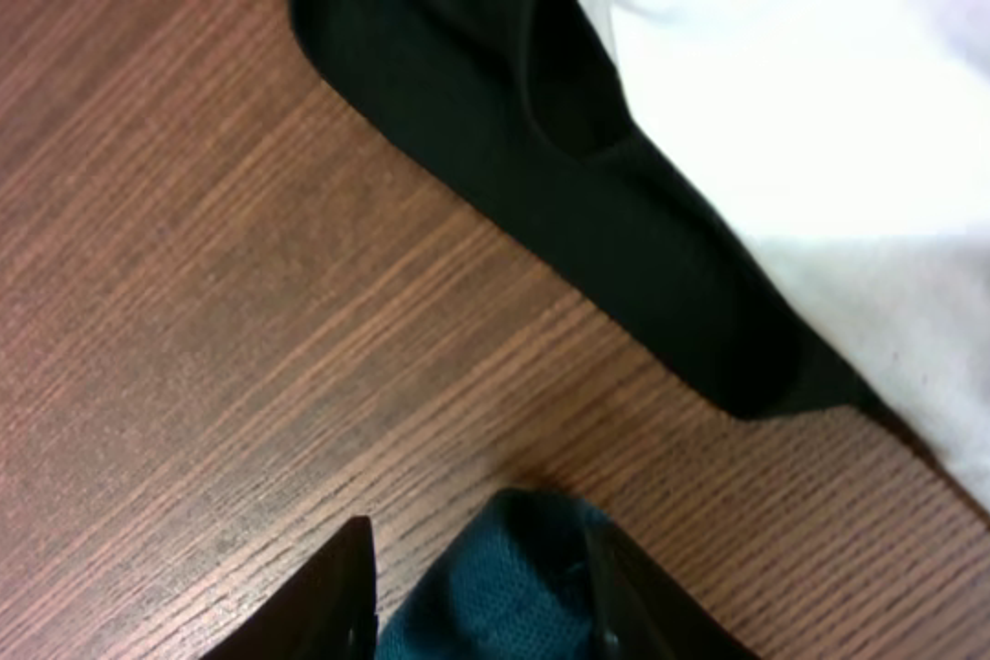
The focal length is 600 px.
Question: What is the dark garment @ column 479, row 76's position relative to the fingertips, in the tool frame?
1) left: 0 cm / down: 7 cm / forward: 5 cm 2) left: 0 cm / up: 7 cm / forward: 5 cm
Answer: 2)

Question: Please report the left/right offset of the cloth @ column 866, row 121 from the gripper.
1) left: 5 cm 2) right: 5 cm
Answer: 2)

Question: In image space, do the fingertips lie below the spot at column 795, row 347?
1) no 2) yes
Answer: 2)

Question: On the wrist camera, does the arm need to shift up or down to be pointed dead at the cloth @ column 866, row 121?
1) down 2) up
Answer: 2)

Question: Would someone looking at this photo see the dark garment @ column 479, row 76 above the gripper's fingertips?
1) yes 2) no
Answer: 1)

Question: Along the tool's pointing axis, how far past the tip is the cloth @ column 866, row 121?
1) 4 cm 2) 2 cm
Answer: 2)

